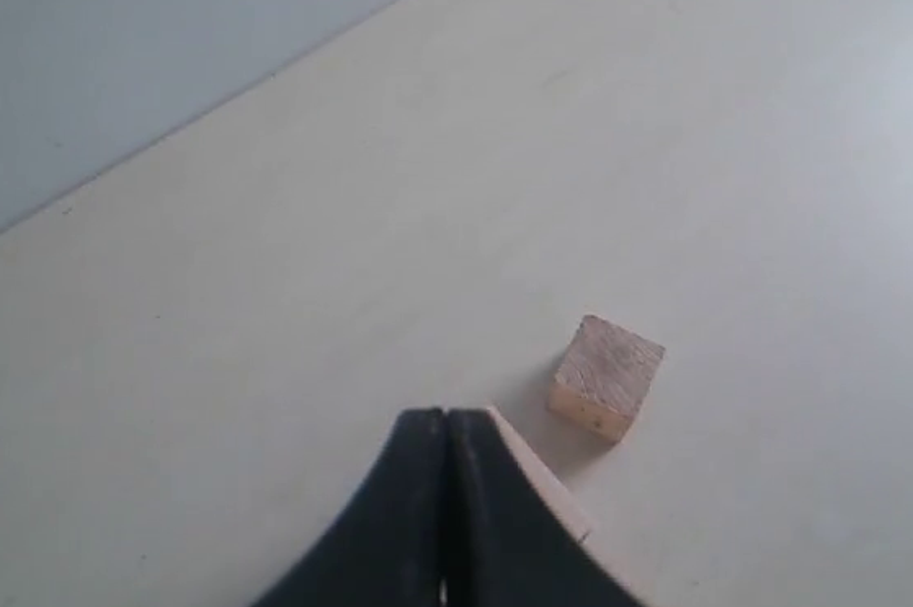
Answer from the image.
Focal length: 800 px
[request] Planning a pinch grasp: is the tiny wood cube at column 601, row 382 narrower than the 2 centimeters finger gap? (yes/no)
[reply] No.
